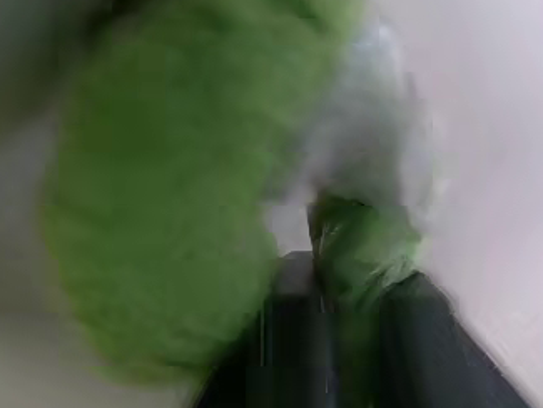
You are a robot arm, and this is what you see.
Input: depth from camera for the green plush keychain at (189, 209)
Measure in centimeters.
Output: 6.6 cm
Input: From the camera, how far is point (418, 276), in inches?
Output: 3.1 in
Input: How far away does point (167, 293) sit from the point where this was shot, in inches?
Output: 2.6 in
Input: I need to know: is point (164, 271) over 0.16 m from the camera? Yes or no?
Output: no
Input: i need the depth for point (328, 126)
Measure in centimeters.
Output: 7.4 cm
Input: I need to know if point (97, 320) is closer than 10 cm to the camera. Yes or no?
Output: yes
